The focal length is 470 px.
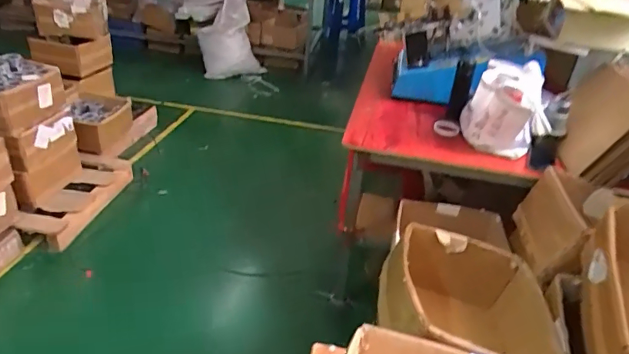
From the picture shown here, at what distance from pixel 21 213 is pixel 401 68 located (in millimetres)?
1609

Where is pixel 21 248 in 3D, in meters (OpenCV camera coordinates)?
(-1.175, 0.285, 1.876)

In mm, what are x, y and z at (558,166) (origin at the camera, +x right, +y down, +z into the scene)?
(714, -30, 1369)

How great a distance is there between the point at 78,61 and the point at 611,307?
94.72 inches

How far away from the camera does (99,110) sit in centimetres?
234.4

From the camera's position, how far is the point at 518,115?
1.384 m

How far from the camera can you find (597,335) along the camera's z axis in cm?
80.8

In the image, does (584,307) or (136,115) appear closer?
(584,307)

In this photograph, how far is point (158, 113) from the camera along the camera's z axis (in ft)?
8.941

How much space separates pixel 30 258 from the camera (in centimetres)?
209.7

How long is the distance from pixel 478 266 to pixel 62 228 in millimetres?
1638

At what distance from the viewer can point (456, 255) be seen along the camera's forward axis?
1132mm

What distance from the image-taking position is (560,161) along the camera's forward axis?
136.5cm

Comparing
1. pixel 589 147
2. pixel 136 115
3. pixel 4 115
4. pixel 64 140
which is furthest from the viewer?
pixel 136 115

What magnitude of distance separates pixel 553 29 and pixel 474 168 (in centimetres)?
62.1

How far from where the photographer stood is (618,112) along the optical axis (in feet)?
4.131

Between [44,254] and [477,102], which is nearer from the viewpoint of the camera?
[477,102]

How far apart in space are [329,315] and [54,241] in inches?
47.49

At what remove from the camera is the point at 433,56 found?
1.770 m

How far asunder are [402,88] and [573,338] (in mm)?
1110

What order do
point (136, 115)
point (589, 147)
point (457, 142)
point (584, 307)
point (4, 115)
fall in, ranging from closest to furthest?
point (584, 307), point (589, 147), point (457, 142), point (4, 115), point (136, 115)

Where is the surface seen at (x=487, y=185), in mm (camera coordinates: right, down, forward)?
(626, 32, 1698)

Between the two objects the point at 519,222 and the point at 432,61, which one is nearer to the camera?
the point at 519,222
